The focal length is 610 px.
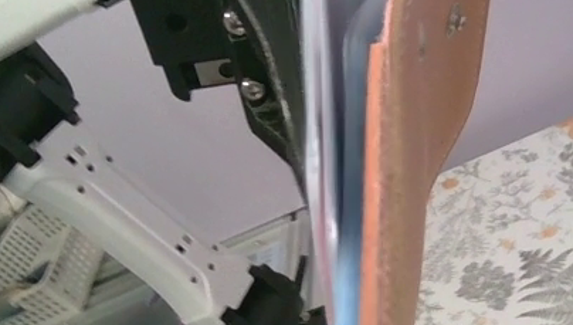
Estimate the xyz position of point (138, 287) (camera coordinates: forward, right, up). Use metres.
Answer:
(0.941, -0.219, -0.189)

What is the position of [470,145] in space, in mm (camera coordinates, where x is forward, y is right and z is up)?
(783, 243, 22)

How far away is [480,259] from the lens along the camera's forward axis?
61.3cm

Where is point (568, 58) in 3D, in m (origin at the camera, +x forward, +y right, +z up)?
(0.710, 0.342, 0.126)

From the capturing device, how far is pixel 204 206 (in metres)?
0.87

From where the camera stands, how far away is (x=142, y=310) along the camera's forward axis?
0.88 meters

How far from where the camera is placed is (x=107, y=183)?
0.47 m

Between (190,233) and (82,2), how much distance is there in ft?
0.76

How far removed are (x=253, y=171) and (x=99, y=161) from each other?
0.37 metres

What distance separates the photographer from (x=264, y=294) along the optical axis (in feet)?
1.71

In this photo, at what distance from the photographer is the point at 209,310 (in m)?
0.49

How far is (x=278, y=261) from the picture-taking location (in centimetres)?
79.2

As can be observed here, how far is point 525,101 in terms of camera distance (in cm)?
74.4

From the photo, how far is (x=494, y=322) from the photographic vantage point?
1.769 feet
